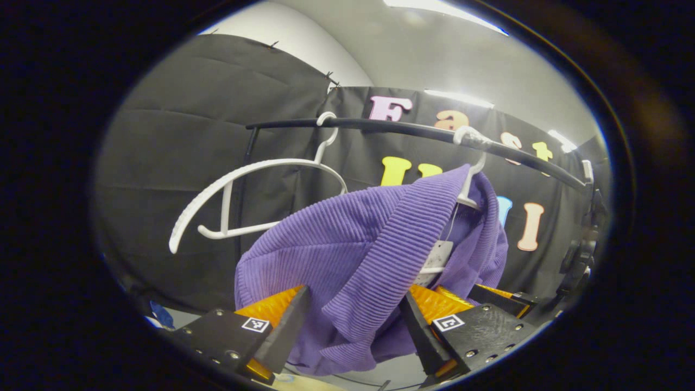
How much further away from here is point (345, 138) than point (348, 268)?
(A) 195.7 cm (B) 40.7 cm (C) 89.2 cm (D) 429.4 cm
C
Find out if point (306, 181) is farther than 60 cm from the camera
(A) Yes (B) No
A
Tell me: point (297, 124) or point (376, 169), which is nearer the camera?
(A) point (297, 124) (B) point (376, 169)
A
Find the distance between point (252, 261) and the camera.
(A) 6.9 cm (B) 12.1 cm
B
what depth is point (261, 98) at
(A) 74.2 cm (B) 281.1 cm (C) 144.5 cm (D) 546.9 cm
A
Report the point-to-point distance between point (306, 181) and point (348, 268).
(A) 174.9 cm (B) 623.7 cm (C) 330.3 cm (D) 92.6 cm
D
